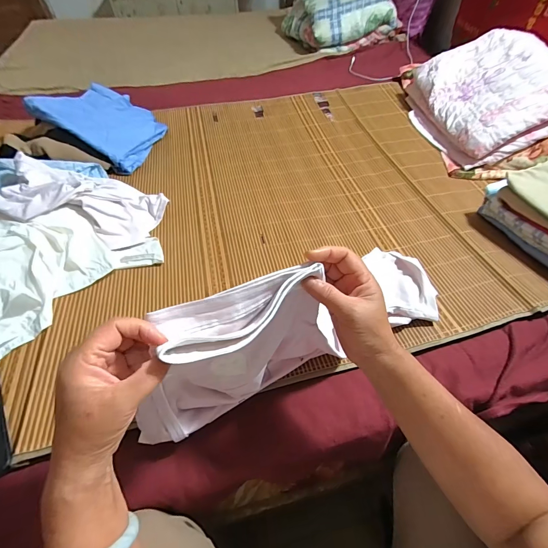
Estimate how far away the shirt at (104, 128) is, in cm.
88.5
